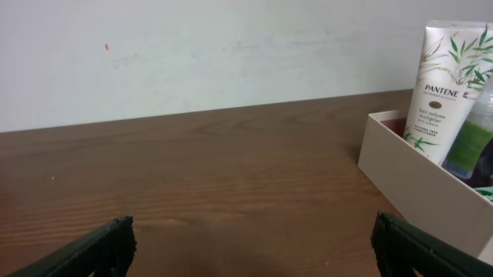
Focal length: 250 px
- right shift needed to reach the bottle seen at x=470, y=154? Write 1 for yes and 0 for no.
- 1
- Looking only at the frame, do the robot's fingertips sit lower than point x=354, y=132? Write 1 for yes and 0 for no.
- 1
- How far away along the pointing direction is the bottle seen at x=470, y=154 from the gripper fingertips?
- 20.5 cm
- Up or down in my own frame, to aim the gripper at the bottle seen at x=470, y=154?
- down
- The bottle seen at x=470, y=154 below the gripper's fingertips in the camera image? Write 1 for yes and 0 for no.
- 0
